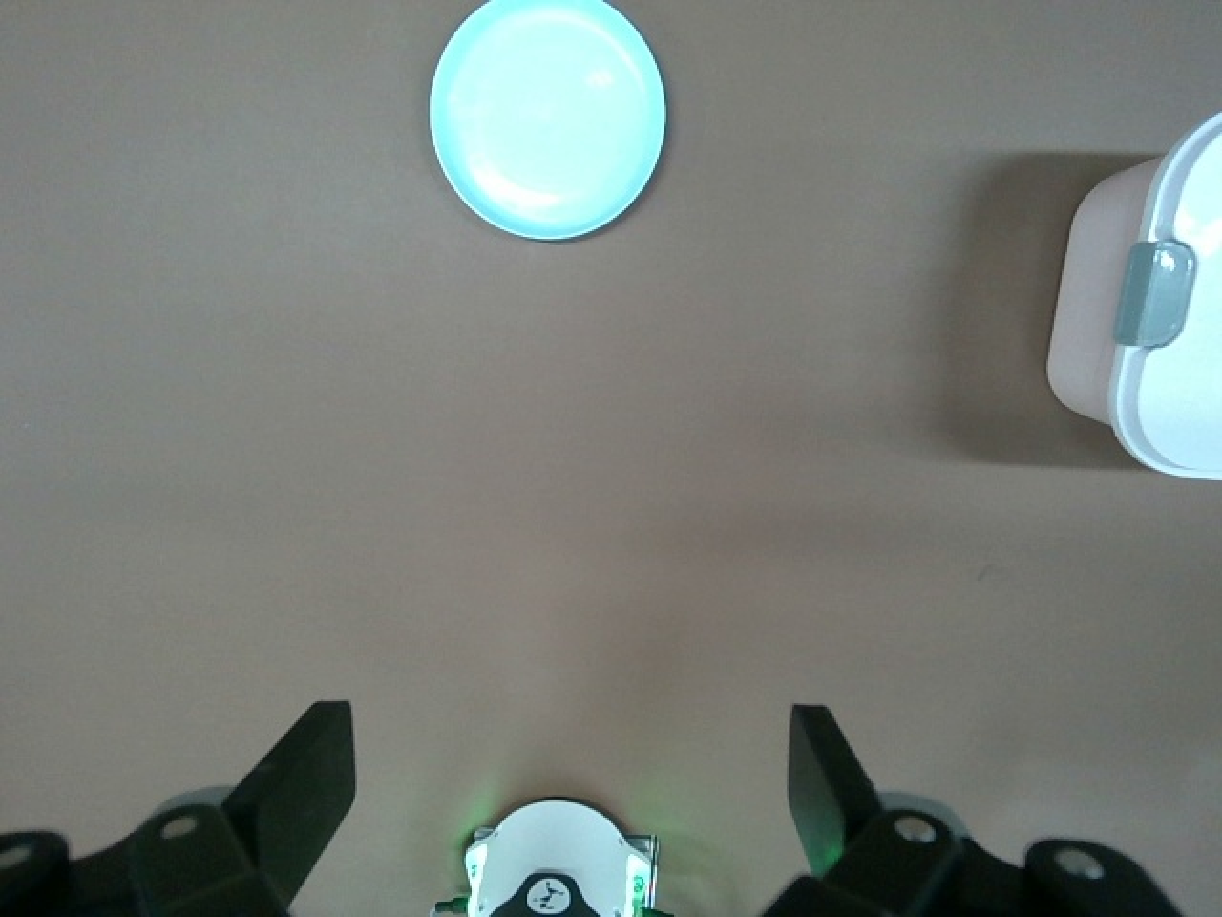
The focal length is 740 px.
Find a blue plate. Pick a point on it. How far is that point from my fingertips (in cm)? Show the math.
Where the fingertips would meet: pixel (570, 746), depth ~ 16.4 cm
Blue plate: pixel (548, 104), depth ~ 58.5 cm
Ahead = object depth - fingertip depth = 58.5 - 16.4 = 42.1 cm
Right of the fingertips ~ -4.4 cm
Down from the fingertips ~ -35.0 cm
Total distance = sqrt(ahead**2 + right**2 + down**2) = sqrt(42.1**2 + (-4.4)**2 + (-35.0)**2) = 54.9 cm
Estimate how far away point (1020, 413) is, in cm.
64.3
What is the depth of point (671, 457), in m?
0.659
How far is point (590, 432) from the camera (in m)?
0.655
